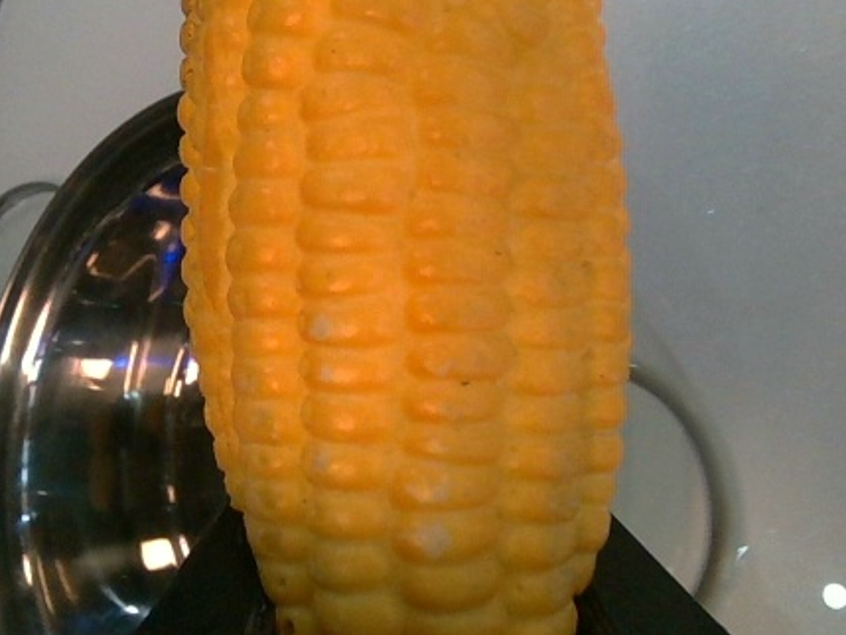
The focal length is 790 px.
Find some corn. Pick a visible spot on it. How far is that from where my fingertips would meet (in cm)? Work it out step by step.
Where the fingertips would meet: pixel (399, 447), depth ≈ 10.0 cm
Corn: pixel (407, 245), depth ≈ 6.6 cm
Ahead = object depth - fingertip depth = 6.6 - 10.0 = -3.4 cm
Right of the fingertips ≈ -0.2 cm
Down from the fingertips ≈ -2.5 cm
Total distance = √(ahead² + right² + down²) = √((-3.4)² + (-0.2)² + (-2.5)²) = 4.2 cm
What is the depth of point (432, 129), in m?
0.07
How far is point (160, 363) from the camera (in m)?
0.37
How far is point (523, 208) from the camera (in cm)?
6.9
